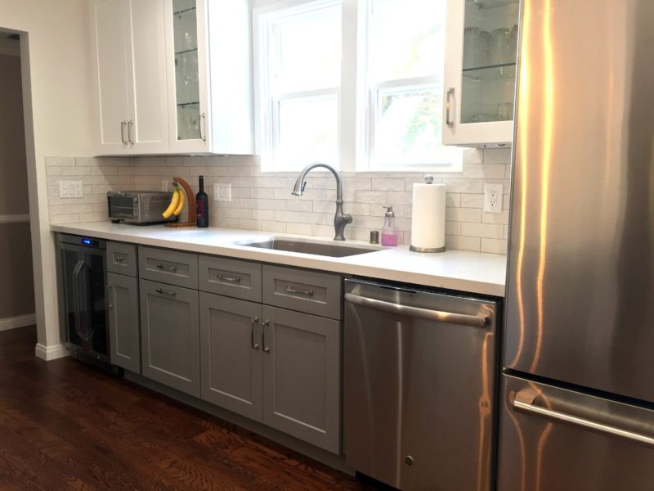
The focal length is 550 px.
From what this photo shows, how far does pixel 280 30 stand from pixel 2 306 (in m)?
3.14

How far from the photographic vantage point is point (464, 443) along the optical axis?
1.85 meters

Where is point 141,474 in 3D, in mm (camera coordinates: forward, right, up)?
(2330, -782, -961)

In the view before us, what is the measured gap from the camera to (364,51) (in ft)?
9.24

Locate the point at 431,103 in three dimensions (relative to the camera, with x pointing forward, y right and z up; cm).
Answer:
(269, 51, 69)

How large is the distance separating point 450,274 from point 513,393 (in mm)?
429

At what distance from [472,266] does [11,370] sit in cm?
303

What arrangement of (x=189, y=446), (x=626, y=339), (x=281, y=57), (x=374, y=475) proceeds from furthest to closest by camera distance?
(x=281, y=57), (x=189, y=446), (x=374, y=475), (x=626, y=339)

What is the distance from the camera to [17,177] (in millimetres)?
4469

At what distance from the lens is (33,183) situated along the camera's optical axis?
365 centimetres

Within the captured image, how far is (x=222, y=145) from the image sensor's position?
3156 millimetres

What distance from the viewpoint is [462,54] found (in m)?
2.10

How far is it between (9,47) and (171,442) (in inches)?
136

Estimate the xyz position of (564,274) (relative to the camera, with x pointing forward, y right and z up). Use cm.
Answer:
(151, 65, -8)

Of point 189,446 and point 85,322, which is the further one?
point 85,322

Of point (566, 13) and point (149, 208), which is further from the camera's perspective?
point (149, 208)

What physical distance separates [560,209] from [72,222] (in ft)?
10.9

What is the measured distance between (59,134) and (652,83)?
351 cm

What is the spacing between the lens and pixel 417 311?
189cm

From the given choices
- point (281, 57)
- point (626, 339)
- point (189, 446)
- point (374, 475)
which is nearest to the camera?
point (626, 339)

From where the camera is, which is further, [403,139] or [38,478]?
[403,139]

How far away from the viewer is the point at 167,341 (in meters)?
2.98

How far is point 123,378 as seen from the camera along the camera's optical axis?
11.2 feet
